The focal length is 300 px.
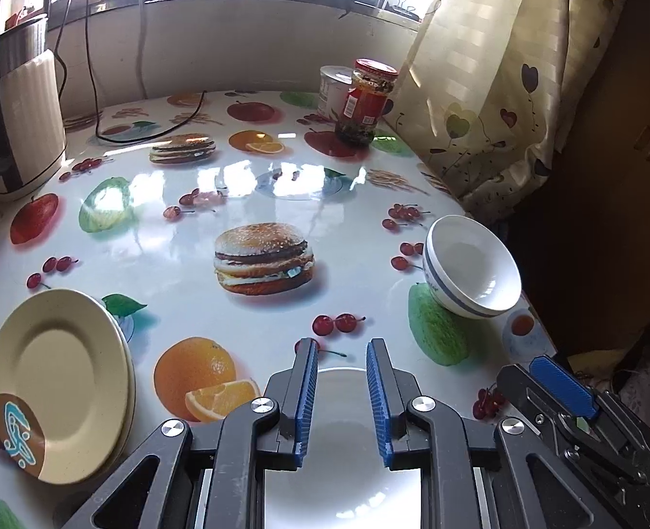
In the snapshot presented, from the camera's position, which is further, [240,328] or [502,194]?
[502,194]

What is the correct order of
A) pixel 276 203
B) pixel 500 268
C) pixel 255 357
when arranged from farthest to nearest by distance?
pixel 276 203
pixel 500 268
pixel 255 357

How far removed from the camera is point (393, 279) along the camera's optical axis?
0.962 ft

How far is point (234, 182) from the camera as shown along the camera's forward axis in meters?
0.33

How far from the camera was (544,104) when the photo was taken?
39.6 cm

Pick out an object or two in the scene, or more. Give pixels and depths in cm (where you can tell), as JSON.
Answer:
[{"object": "white bowl", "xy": [341, 475], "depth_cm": 16.7}, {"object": "electric kettle", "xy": [13, 109]}, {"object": "red-lidded jar", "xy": [367, 99], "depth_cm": 37.9}, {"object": "heart-patterned curtain", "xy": [500, 85], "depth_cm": 49.8}]

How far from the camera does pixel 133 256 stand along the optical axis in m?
0.24

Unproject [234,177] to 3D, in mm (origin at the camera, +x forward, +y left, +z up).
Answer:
(332, 109, 104)

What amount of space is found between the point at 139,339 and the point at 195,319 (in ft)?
0.17

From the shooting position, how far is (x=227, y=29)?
40.5 centimetres

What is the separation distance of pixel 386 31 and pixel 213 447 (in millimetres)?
733

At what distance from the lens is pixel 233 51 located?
44.6cm

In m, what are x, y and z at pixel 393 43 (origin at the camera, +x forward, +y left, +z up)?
(0.526, -0.150, 0.509)

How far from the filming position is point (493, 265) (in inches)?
11.00

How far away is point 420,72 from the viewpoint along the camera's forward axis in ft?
1.61

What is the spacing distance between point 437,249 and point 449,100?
0.41m

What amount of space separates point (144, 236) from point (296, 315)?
0.560ft
